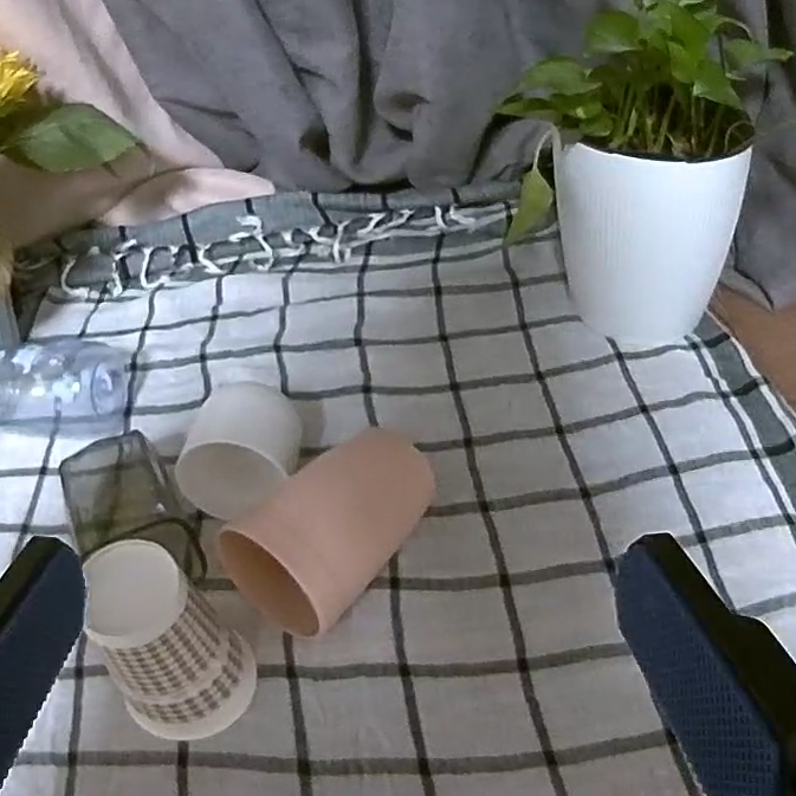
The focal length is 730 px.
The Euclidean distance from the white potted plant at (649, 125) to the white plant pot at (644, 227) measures 3.0 inches.
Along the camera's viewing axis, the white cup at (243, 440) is 15.4 inches out.
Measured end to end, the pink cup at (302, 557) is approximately 4.8 inches.
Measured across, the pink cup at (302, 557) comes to 2.6 inches.
